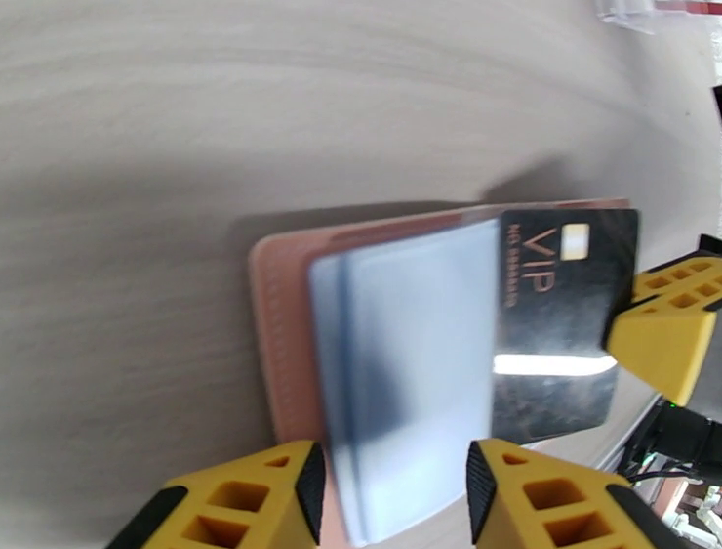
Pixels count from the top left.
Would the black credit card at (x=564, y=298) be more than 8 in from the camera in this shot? No.
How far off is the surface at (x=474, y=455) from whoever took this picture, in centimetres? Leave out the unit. 8.5
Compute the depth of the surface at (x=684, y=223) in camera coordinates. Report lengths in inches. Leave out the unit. 11.0
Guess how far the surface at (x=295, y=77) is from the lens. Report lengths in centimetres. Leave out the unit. 8.0
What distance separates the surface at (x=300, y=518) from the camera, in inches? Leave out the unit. 2.8
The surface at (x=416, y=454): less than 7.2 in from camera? Yes.
